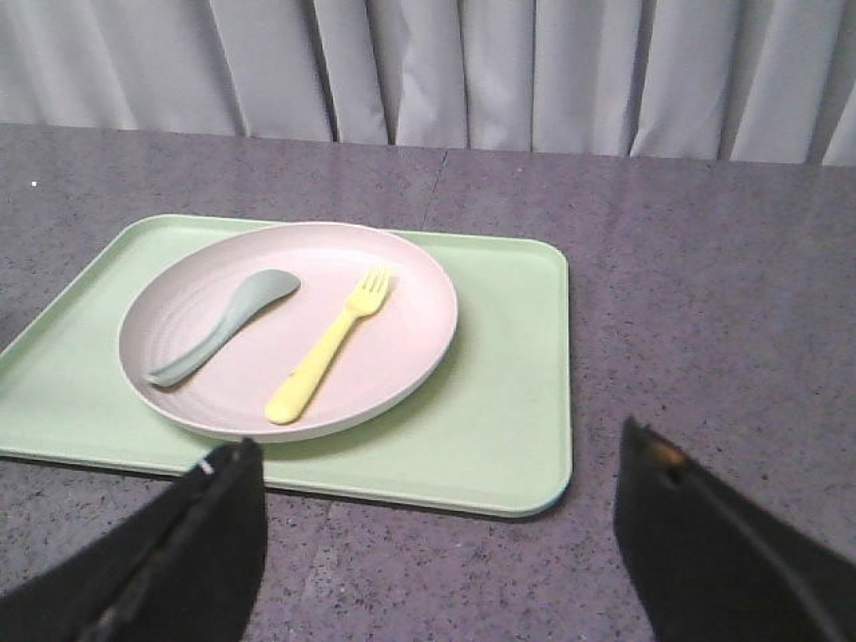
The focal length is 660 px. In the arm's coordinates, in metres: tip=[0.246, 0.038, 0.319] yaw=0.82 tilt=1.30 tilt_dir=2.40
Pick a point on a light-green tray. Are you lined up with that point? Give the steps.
Light-green tray: at (476, 442)
Where the gripper would land, going straight down: below the image
Offset right in the image ≈ 0.015 m
Offset up in the image ≈ 0.193 m
Image right, in the arm's axes = (cos(yaw), sin(yaw)) = (cos(0.82), sin(0.82)) = (0.682, 0.731)
Image up, in the arm's axes = (-sin(yaw), cos(yaw)) = (-0.731, 0.682)
Move = offset right × image right + offset up × image up = 0.015 × (0.682, 0.731) + 0.193 × (-0.731, 0.682) = (-0.131, 0.143) m
New position = tip + move = (0.246, 0.038) + (-0.131, 0.143) = (0.115, 0.181) m
Length of the move = √((-0.131)² + 0.143²) = 0.194 m
Lined up (within 0.02 m)? 0.194 ≥ 0.02, so no
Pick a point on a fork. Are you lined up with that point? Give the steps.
Fork: at (286, 404)
Where the gripper would land, going straight down: below the image
Offset right in the image ≈ -0.101 m
Offset up in the image ≈ 0.220 m
Image right, in the arm's axes = (cos(yaw), sin(yaw)) = (cos(0.82), sin(0.82)) = (0.682, 0.731)
Image up, in the arm's axes = (-sin(yaw), cos(yaw)) = (-0.731, 0.682)
Move = offset right × image right + offset up × image up = -0.101 × (0.682, 0.731) + 0.220 × (-0.731, 0.682) = (-0.230, 0.076) m
New position = tip + move = (0.246, 0.038) + (-0.230, 0.076) = (0.016, 0.114) m
Length of the move = √((-0.230)² + 0.076²) = 0.242 m
Lined up (within 0.02 m)? 0.242 ≥ 0.02, so no
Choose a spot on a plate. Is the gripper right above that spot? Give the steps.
Plate: at (396, 347)
Where the gripper would land, going straight down: below the image
Offset right in the image ≈ -0.035 m
Offset up in the image ≈ 0.279 m
Image right, in the arm's axes = (cos(yaw), sin(yaw)) = (cos(0.82), sin(0.82)) = (0.682, 0.731)
Image up, in the arm's axes = (-sin(yaw), cos(yaw)) = (-0.731, 0.682)
Move = offset right × image right + offset up × image up = -0.035 × (0.682, 0.731) + 0.279 × (-0.731, 0.682) = (-0.228, 0.165) m
New position = tip + move = (0.246, 0.038) + (-0.228, 0.165) = (0.018, 0.203) m
Length of the move = √((-0.228)² + 0.165²) = 0.281 m
Lined up (within 0.02 m)? 0.281 ≥ 0.02, so no
